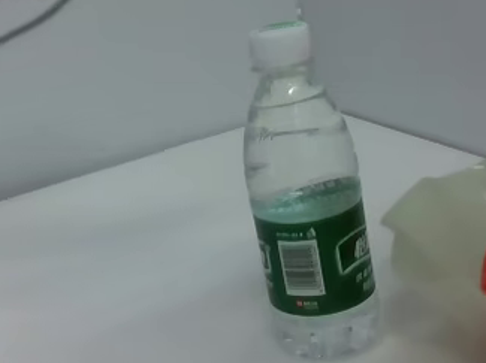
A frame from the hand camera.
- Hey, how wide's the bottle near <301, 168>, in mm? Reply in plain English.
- Side to side, the width of the bottle near <301, 168> is about 57 mm.
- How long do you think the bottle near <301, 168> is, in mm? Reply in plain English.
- The object referred to as the bottle near <301, 168> is roughly 183 mm long.
